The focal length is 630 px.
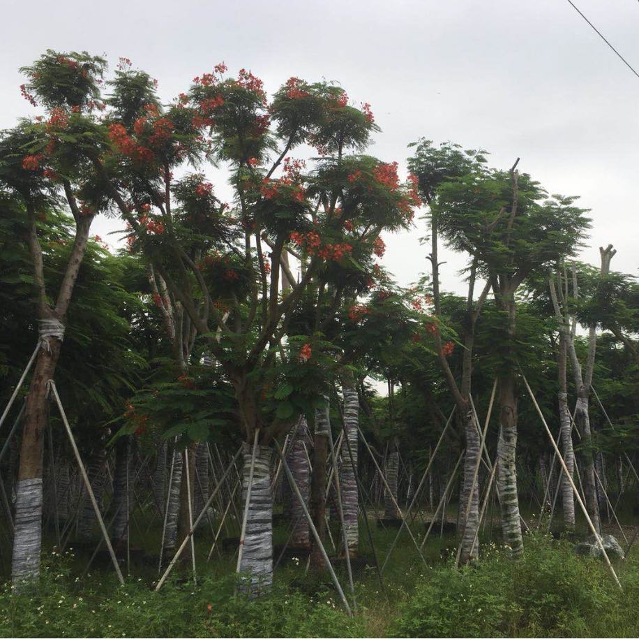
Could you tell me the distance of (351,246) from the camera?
9.49m

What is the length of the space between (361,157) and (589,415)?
16988 millimetres

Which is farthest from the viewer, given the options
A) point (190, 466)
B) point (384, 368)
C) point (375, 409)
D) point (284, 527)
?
point (375, 409)

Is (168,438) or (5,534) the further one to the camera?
(5,534)

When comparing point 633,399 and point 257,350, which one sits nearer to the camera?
point 257,350

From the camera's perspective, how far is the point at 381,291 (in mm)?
10625

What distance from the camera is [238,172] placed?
1002cm

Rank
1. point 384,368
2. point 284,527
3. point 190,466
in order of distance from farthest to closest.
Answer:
point 284,527, point 384,368, point 190,466

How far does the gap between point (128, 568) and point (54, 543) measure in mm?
5124

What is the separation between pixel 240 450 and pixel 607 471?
30566 millimetres

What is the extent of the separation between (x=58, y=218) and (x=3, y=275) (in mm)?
3041

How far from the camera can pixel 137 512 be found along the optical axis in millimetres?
27078

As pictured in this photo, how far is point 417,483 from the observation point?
116ft

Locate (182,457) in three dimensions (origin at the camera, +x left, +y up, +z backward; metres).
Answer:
(2.77, -2.77, -12.66)

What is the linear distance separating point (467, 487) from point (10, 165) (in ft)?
37.5

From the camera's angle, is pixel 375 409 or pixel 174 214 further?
pixel 375 409

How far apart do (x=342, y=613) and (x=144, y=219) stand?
6.31 m

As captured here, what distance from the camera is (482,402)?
18.4 m

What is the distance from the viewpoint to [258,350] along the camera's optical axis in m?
9.88

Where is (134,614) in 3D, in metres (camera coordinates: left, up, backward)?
(2.22, -3.53, -7.52)

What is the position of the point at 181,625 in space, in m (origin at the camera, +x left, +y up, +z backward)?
(1.69, -3.73, -7.66)

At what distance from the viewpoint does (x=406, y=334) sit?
10.2 m

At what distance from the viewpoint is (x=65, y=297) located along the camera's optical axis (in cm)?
1096
